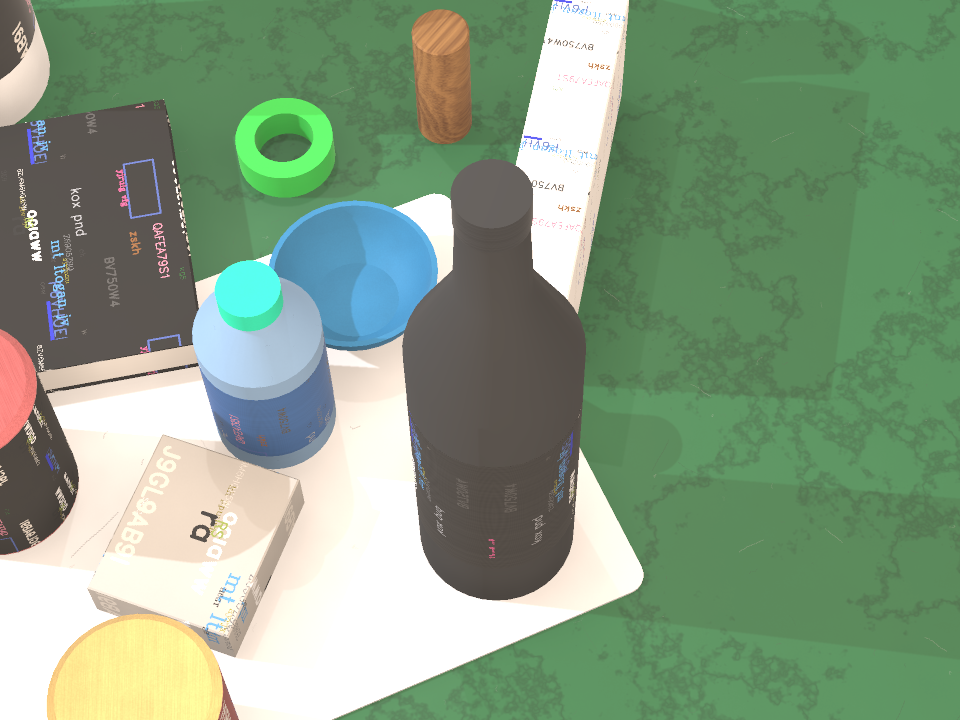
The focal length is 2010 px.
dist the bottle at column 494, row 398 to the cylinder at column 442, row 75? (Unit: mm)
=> 298 millimetres
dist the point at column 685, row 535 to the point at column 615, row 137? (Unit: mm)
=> 240 millimetres
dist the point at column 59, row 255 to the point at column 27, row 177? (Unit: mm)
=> 53 millimetres
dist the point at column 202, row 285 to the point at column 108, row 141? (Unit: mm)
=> 95 millimetres
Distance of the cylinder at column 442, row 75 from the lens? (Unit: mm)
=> 1047 millimetres
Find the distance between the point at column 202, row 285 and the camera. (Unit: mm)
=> 1060 millimetres
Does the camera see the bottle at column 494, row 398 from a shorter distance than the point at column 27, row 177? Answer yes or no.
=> Yes
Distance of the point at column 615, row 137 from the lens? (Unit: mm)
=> 1104 millimetres
